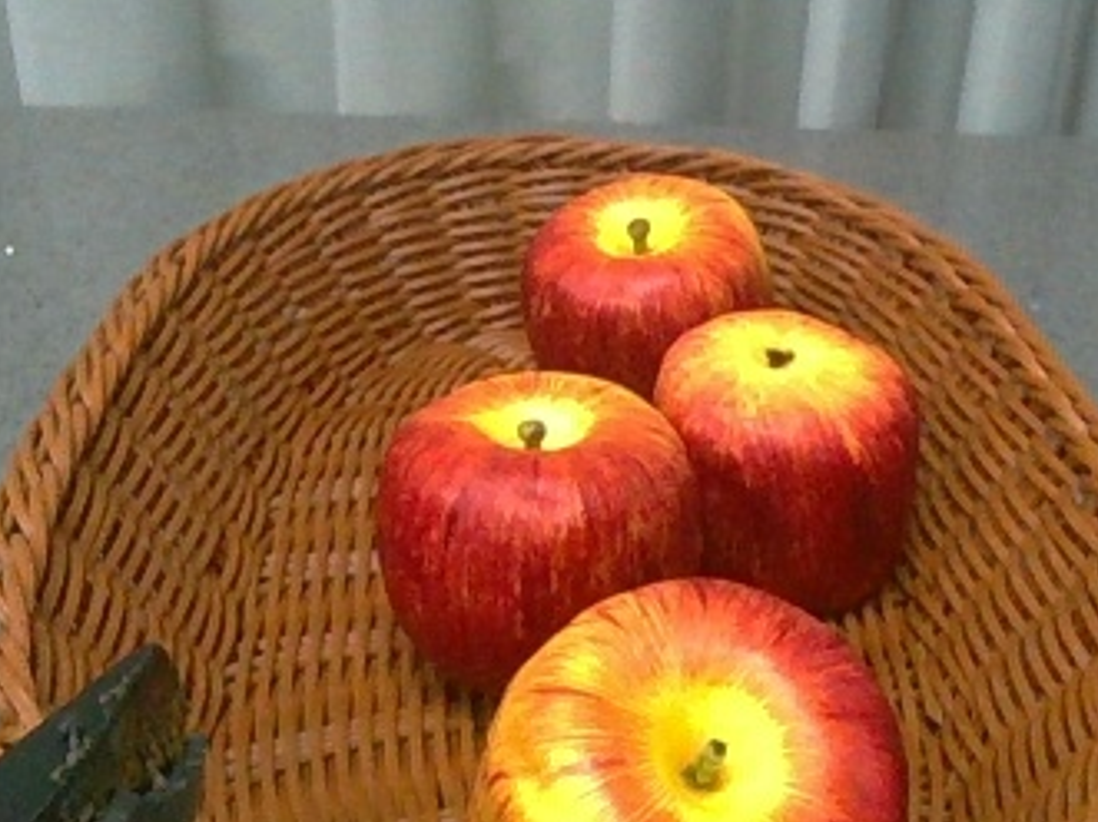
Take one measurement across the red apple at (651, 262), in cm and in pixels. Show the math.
Real size ≈ 7.1 cm
Endpoints: (535, 354), (734, 199)
Apparent size = √((734 - 535)² + (354 - 199)²) = 252 px
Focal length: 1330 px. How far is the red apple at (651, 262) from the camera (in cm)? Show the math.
Distance = focal length · real size / apparent size = 1330 · 7.1 / 252 = 37.5 cm
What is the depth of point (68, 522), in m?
0.27
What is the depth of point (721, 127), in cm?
69.3
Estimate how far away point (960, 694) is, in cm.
29.0
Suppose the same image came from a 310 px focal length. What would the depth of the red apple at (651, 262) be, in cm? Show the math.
Distance = focal length · real size / apparent size = 310 · 7.1 / 252 = 8.7 cm
